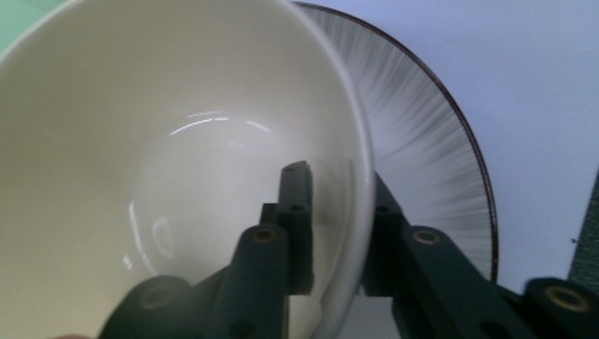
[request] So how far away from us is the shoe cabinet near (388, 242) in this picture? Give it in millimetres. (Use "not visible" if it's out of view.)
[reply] not visible
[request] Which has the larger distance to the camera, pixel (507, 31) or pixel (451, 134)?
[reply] Pixel (507, 31).
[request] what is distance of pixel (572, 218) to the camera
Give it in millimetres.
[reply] 119mm.
